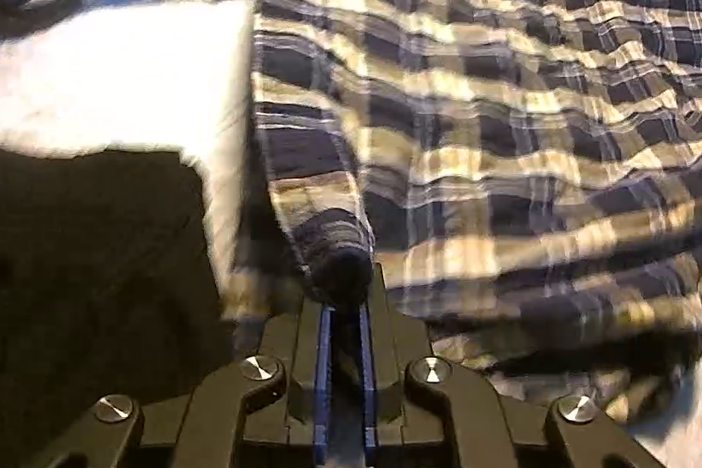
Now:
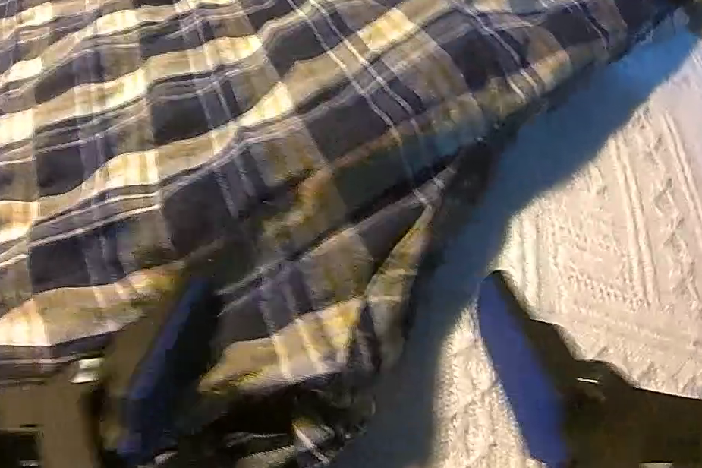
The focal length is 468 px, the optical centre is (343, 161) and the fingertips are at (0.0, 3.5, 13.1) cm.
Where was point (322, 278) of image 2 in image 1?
[684, 274]
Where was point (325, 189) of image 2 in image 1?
[690, 216]
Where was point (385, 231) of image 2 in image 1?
[701, 259]
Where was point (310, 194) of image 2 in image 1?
[683, 216]
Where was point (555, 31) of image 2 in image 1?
out of view
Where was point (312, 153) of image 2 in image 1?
[685, 192]
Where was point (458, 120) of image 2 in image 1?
out of view
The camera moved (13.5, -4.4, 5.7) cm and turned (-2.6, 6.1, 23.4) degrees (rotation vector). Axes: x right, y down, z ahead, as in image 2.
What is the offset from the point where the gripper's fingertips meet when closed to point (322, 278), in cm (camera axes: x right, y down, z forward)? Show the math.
Match in image 1: (684, 274)
Lens distortion: too large to triangulate
Depth ≈ 10.9 cm
Right of the camera = (x − centre x) × depth / focal length = (322 − 343) × 10.9 / 468 = -0.5 cm
Down from the camera = (y − centre y) × depth / focal length = (278 − 161) × 10.9 / 468 = 2.7 cm
Offset = (right, down, depth) − fingertips = (-0.5, 2.7, 10.9) − (0.0, 3.5, 13.1) = (-0.5, -0.8, -2.2) cm
Would closing now pinch that exact spot? maybe
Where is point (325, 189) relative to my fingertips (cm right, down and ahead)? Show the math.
Match in image 1: (690, 216)
Lens distortion: too large to triangulate
Depth ≈ 11.8 cm
Right of the camera = (x − centre x) × depth / focal length = (325 − 343) × 11.8 / 468 = -0.5 cm
Down from the camera = (y − centre y) × depth / focal length = (189 − 161) × 11.8 / 468 = 0.7 cm
Offset = (right, down, depth) − fingertips = (-0.5, 0.7, 11.8) − (0.0, 3.5, 13.1) = (-0.5, -2.8, -1.3) cm
Would closing now pinch that exact spot? no
